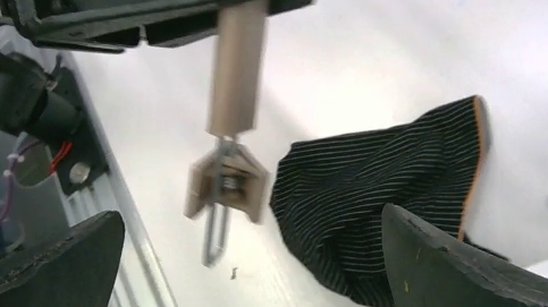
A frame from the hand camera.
* **the striped black garment at (336, 182) depth from viewpoint:** 39.7cm.
* **the striped black garment at (336, 182) lateral position vs fingertips:** Right by 6.8cm.
